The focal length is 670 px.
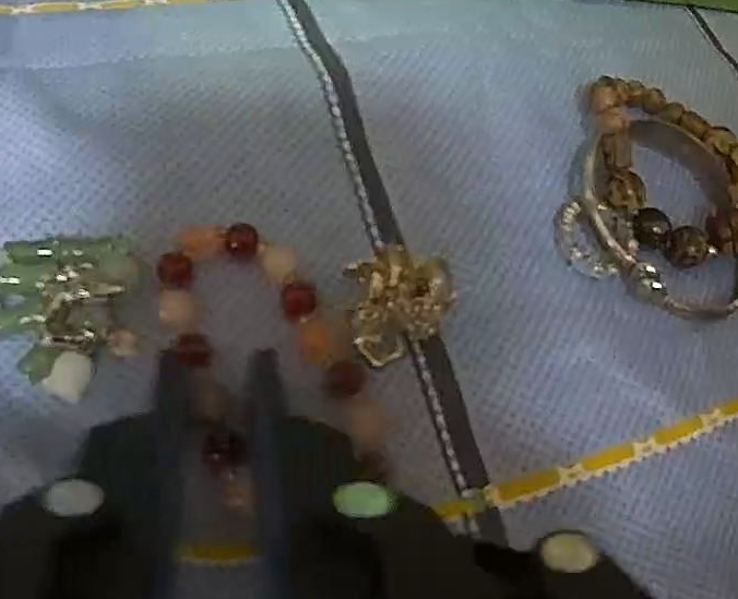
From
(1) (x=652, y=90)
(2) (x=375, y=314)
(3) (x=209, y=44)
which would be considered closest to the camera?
(2) (x=375, y=314)

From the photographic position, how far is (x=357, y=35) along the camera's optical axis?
18.4 cm

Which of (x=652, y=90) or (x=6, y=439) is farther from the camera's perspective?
(x=652, y=90)

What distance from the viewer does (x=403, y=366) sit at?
0.141 m

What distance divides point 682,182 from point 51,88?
18.2 cm

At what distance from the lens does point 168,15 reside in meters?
0.175

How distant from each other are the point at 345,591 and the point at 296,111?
0.408 ft

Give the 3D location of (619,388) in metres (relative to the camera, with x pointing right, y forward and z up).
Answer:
(0.059, 0.149, -0.022)

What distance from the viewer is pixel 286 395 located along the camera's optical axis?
5.24 inches

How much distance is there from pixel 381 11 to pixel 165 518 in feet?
0.538

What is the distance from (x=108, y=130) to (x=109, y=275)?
0.139ft

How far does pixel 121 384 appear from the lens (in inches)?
4.92

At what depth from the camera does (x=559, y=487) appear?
13.6 centimetres

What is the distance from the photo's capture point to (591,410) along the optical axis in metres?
0.145

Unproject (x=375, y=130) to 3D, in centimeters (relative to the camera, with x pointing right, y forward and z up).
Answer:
(0.2, 16.9, 4.3)

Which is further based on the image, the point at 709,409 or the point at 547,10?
the point at 547,10

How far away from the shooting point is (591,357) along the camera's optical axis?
15.2cm

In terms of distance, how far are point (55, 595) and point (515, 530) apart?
9.3cm

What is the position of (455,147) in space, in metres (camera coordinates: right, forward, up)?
(0.023, 0.171, 0.039)

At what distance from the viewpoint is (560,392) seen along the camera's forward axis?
0.146m

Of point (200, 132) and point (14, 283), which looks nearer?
point (14, 283)

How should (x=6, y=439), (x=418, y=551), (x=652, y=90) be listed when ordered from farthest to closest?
(x=652, y=90) → (x=6, y=439) → (x=418, y=551)

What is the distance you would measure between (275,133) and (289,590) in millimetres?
117
